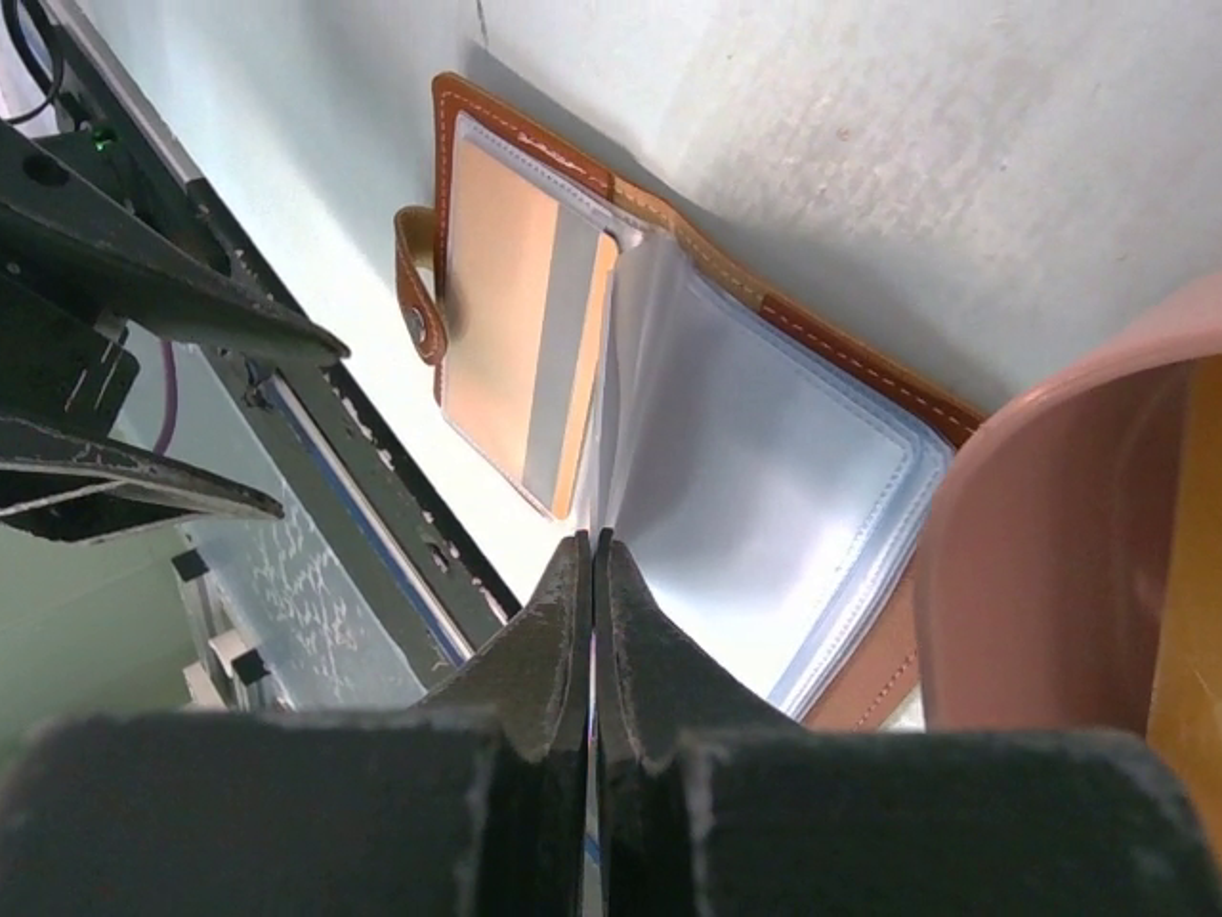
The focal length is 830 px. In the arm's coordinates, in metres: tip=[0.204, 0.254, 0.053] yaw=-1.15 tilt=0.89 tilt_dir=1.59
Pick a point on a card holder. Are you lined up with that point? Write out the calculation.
Card holder: at (755, 444)
Where the gripper would land if lowered straight down: (723, 479)
Gap right in the image: about 0.006 m
Gap up in the image: about 0.011 m
Image right, in the arm's axes = (cos(yaw), sin(yaw)) = (cos(-1.15), sin(-1.15)) = (0.408, -0.913)
Image up, in the arm's axes = (-sin(yaw), cos(yaw)) = (0.913, 0.408)
Move = gap right * image right + gap up * image up = 0.006 * (0.408, -0.913) + 0.011 * (0.913, 0.408) = (0.012, -0.001) m
New position = tip + move = (0.204, 0.254) + (0.012, -0.001) = (0.216, 0.253) m
Length of the move = sqrt(0.012^2 + (-0.001)^2) = 0.012 m
Lined up (within 0.02 m)? 0.012 < 0.02, so yes
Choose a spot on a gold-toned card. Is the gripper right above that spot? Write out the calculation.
Gold-toned card: at (531, 253)
Where the gripper would land if lowered straight down: (723, 479)
Gap right in the image: about -0.056 m
Gap up in the image: about 0.033 m
Image right, in the arm's axes = (cos(yaw), sin(yaw)) = (cos(-1.15), sin(-1.15)) = (0.408, -0.913)
Image up, in the arm's axes = (-sin(yaw), cos(yaw)) = (0.913, 0.408)
Move = gap right * image right + gap up * image up = -0.056 * (0.408, -0.913) + 0.033 * (0.913, 0.408) = (0.007, 0.065) m
New position = tip + move = (0.204, 0.254) + (0.007, 0.065) = (0.211, 0.319) m
Length of the move = sqrt(0.007^2 + 0.065^2) = 0.065 m
Lined up (within 0.02 m)? 0.065 >= 0.02, so no
